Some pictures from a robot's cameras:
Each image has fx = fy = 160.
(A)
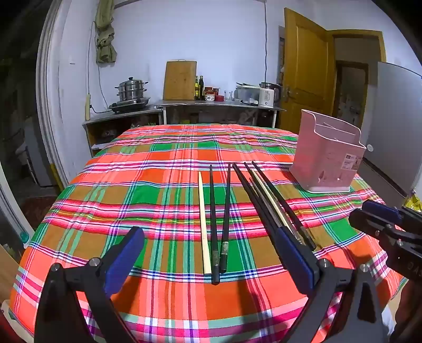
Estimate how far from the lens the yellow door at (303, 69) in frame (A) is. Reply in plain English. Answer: In camera coordinates, the yellow door at (303, 69) in frame (A) has a depth of 115.8 cm.
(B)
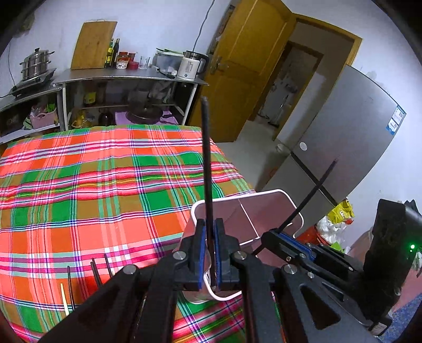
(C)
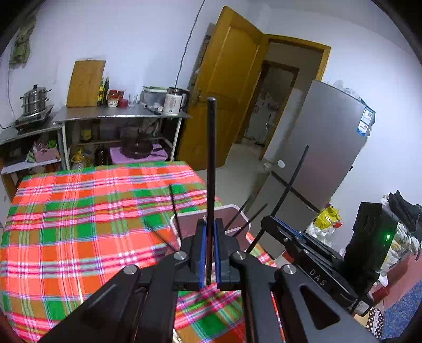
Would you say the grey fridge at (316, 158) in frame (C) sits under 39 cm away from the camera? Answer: No.
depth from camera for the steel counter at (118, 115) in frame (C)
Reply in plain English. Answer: Measured from the camera, the steel counter at (118, 115) in frame (C) is 98.0 cm away.
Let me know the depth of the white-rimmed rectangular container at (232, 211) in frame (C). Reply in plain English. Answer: From the lens, the white-rimmed rectangular container at (232, 211) in frame (C) is about 33.7 cm away.
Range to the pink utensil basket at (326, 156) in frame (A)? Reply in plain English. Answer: The camera sees the pink utensil basket at (326, 156) in frame (A) at a depth of 22.2 cm.
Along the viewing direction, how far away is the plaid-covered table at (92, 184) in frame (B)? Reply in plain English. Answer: The plaid-covered table at (92, 184) in frame (B) lies at roughly 25.3 cm from the camera.
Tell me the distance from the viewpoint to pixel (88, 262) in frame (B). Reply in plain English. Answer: The range from the camera to pixel (88, 262) in frame (B) is 17.0 cm.
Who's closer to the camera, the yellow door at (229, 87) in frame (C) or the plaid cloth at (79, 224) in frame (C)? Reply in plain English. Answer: Out of the yellow door at (229, 87) in frame (C) and the plaid cloth at (79, 224) in frame (C), closest to the camera is the plaid cloth.
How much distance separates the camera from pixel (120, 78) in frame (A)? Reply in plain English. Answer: In camera coordinates, pixel (120, 78) in frame (A) has a depth of 125.2 cm.
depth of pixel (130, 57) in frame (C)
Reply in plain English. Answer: Pixel (130, 57) in frame (C) lies at roughly 102.6 cm from the camera.
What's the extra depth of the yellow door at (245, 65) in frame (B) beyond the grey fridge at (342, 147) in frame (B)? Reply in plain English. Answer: The depth of the yellow door at (245, 65) in frame (B) exceeds that of the grey fridge at (342, 147) in frame (B) by 55.1 cm.
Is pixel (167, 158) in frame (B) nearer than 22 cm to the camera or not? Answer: No.
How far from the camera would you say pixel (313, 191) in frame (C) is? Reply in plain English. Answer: The distance between the lens and pixel (313, 191) in frame (C) is 91.2 cm.
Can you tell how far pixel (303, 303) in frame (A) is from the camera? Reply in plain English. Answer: Pixel (303, 303) in frame (A) has a depth from the camera of 10.5 cm.
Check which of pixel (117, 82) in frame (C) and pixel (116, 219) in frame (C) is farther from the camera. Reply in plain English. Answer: Of the pair pixel (117, 82) in frame (C) and pixel (116, 219) in frame (C), the one farther out is pixel (117, 82) in frame (C).
